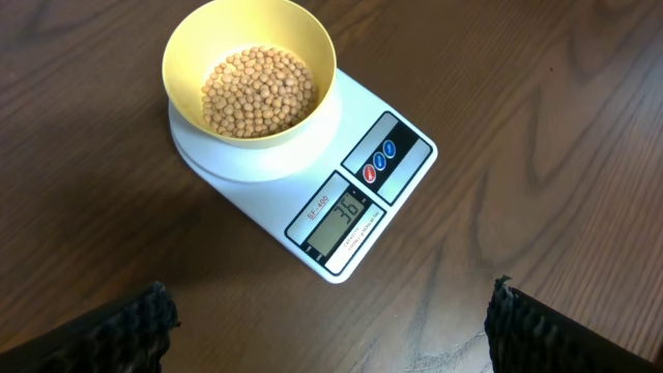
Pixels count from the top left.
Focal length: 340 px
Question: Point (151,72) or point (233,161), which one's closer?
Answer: Pretty sure it's point (233,161).

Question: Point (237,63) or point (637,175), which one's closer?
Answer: Pretty sure it's point (237,63).

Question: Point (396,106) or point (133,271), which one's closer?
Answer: Pretty sure it's point (133,271).

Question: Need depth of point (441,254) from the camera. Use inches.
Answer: I'd say 11.3 in.

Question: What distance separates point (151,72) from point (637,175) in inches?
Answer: Somewhere around 18.8 in.

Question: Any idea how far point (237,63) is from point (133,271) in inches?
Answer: Somewhere around 7.4 in.

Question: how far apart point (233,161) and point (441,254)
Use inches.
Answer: It comes to 7.4 in.

